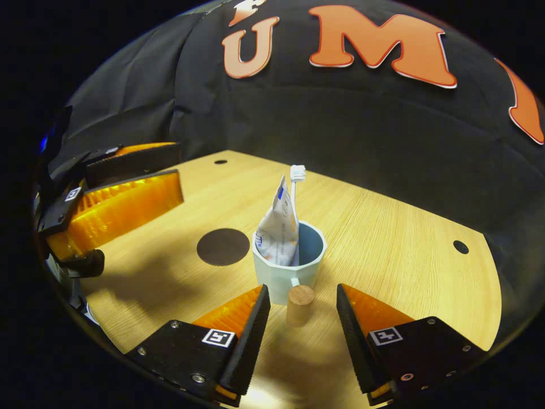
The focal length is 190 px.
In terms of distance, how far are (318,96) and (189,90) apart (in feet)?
2.298

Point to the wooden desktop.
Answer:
(401,238)

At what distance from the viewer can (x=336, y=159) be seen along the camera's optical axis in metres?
0.525

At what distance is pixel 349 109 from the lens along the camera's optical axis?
428mm

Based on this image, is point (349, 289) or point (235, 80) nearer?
point (349, 289)

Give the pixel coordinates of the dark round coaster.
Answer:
(223, 246)

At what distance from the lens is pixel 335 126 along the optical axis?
1.547 ft

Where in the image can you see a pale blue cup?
(288,271)

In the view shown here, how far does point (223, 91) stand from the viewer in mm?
665

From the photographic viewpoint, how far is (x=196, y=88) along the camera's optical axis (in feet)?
2.238

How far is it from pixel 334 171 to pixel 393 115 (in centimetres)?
27.7

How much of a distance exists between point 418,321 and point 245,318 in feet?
0.325

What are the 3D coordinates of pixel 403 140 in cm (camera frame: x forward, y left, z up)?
(37.8, -35.1, 20.7)

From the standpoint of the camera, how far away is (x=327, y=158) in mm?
536

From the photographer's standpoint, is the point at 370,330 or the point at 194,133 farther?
the point at 194,133

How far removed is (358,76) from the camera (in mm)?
359

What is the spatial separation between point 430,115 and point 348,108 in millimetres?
248

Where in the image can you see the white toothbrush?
(296,176)

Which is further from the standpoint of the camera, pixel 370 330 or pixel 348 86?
pixel 348 86

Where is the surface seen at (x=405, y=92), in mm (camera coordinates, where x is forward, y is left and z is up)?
(307, -345, 364)

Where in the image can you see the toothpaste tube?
[279,229]

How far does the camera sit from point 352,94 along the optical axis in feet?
1.317
